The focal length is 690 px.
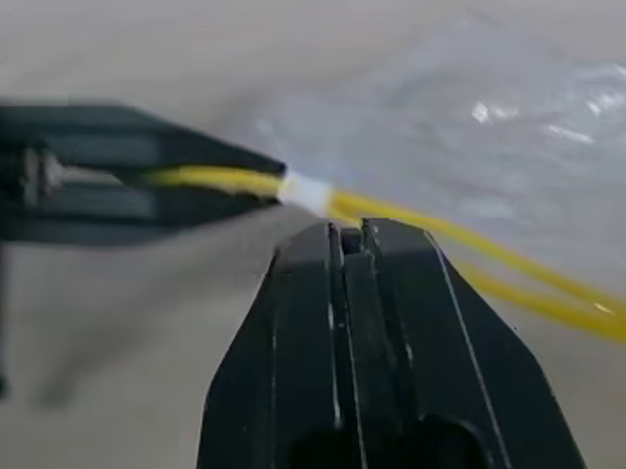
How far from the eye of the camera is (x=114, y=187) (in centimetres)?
17.5

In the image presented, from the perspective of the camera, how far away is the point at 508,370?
66 mm

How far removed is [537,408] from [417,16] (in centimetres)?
27.3

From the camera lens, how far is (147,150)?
0.17 m

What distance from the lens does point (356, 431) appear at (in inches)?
2.50

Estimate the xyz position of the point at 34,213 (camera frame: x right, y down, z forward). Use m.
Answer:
(-0.072, -0.005, 0.174)

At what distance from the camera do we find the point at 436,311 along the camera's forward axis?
71 millimetres

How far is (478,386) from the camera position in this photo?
2.53 inches

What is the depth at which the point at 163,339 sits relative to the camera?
20.5 cm

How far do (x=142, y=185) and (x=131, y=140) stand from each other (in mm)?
12

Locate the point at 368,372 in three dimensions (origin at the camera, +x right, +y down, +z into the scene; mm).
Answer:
(5, 13, 68)

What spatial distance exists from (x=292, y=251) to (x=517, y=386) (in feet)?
0.10

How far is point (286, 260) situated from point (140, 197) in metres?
0.10

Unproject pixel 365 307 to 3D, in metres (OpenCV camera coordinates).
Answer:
(0.006, 0.008, 0.075)

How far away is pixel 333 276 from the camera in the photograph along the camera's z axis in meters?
0.08

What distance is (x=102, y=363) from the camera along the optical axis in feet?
0.67
